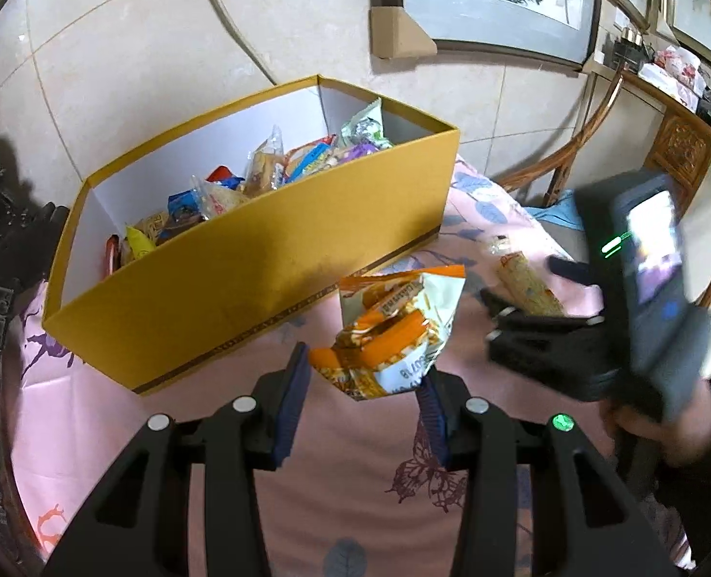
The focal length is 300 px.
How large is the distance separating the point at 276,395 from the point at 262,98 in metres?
0.339

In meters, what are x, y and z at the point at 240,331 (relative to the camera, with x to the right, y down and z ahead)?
(-0.088, 0.034, 0.216)

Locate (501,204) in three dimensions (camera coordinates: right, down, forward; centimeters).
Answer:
(17.4, -9.9, 31.3)

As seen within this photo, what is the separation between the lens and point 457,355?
0.214m

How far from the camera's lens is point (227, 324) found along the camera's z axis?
0.202 m

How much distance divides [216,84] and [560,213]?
836 mm

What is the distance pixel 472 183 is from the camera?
33.5cm

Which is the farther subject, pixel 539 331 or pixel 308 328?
pixel 308 328

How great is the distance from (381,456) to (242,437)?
137mm

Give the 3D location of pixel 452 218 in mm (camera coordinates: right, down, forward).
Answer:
(104, -75, 302)

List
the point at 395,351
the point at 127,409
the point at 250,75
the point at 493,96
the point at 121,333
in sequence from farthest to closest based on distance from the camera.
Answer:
the point at 493,96
the point at 250,75
the point at 127,409
the point at 121,333
the point at 395,351

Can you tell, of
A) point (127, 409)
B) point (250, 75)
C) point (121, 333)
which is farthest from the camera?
point (250, 75)

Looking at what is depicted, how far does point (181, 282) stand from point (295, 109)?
0.280 m

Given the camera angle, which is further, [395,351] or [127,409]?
[127,409]

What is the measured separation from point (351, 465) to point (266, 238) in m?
0.155

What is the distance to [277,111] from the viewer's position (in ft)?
1.021

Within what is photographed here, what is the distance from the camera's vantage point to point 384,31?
0.295m

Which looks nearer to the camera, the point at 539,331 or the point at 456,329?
the point at 539,331

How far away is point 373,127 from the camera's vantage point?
0.785 ft

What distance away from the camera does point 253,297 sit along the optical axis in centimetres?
19.8

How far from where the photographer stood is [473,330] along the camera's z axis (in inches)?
8.84

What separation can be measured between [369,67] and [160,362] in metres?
0.464

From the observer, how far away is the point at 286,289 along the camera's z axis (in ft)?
0.699
